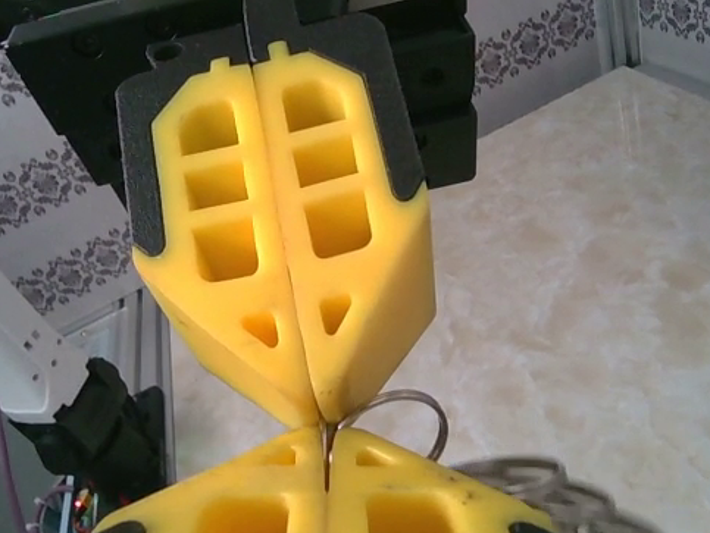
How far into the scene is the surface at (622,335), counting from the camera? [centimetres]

50.1

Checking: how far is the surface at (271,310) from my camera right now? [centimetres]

9.2

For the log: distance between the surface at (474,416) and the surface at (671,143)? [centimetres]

39.8

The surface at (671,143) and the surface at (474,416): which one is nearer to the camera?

surface at (474,416)

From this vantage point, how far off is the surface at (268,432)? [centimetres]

56.0

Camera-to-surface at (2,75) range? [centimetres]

62.4

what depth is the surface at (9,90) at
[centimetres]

63.5

